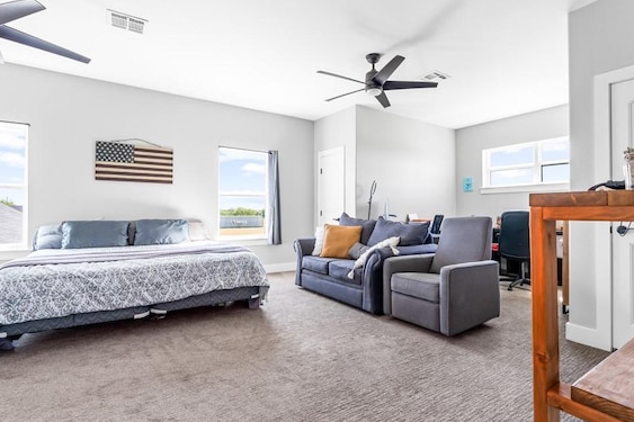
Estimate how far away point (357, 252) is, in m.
4.234
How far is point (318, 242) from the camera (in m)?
4.586
